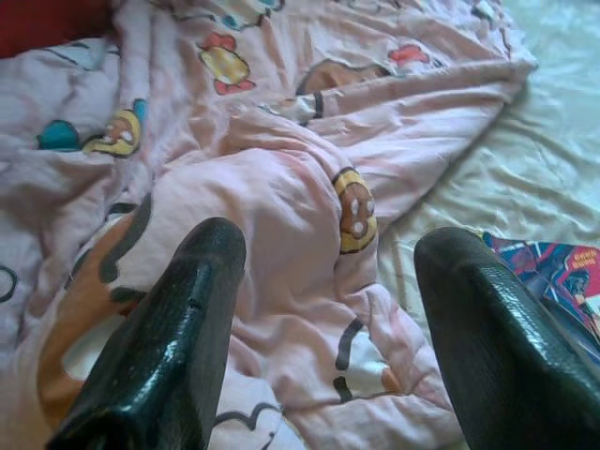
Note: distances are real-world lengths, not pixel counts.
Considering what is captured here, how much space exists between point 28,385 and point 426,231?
1.296 feet

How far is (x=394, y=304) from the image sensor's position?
0.37 meters

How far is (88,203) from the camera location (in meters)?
0.34

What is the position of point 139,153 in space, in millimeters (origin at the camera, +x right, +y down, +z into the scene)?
(-168, -79, 392)

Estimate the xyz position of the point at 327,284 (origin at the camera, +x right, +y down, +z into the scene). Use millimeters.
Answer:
(25, 53, 363)

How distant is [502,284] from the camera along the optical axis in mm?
69

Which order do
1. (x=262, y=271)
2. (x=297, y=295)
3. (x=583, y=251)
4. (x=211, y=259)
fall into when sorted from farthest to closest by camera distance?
(x=583, y=251) > (x=297, y=295) > (x=262, y=271) > (x=211, y=259)

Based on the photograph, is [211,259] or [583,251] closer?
[211,259]

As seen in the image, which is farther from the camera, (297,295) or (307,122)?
(307,122)

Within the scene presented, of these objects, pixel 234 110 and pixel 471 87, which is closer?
pixel 234 110

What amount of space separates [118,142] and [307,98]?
0.24m

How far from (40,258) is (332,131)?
0.34m

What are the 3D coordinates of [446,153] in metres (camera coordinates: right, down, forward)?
(0.177, -0.093, 0.459)

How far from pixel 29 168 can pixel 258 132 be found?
0.21 metres

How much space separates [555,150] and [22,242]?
0.66 metres

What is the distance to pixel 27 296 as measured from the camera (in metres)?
0.31

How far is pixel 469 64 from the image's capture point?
0.54 metres

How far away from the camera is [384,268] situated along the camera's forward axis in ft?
1.33

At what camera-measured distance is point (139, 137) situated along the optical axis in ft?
1.30

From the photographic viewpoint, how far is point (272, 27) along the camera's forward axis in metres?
0.62

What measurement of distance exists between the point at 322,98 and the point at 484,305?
1.547ft

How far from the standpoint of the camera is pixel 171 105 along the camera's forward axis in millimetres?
462

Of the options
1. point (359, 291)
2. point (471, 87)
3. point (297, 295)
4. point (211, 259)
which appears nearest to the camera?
point (211, 259)
